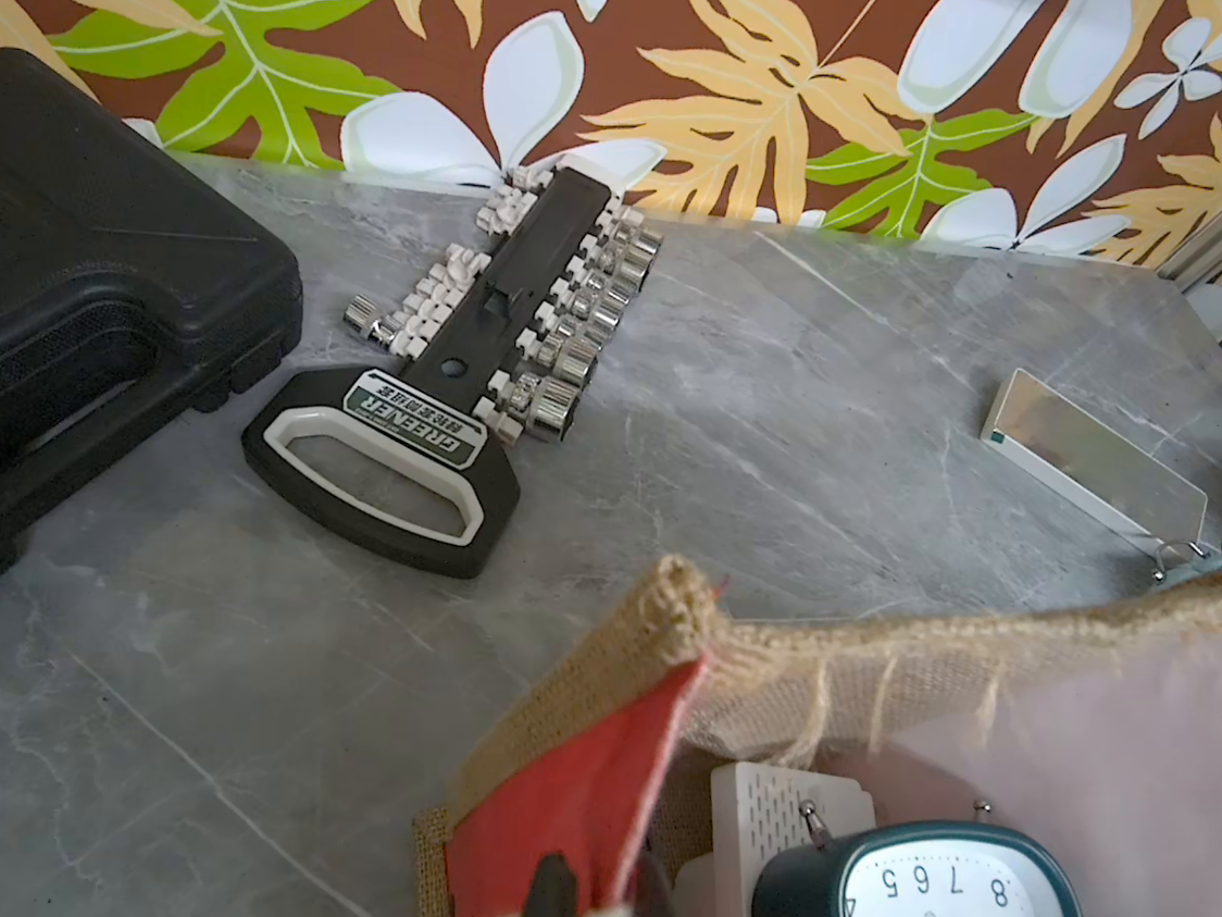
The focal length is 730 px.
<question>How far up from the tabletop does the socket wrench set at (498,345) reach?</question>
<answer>~0.8 in</answer>
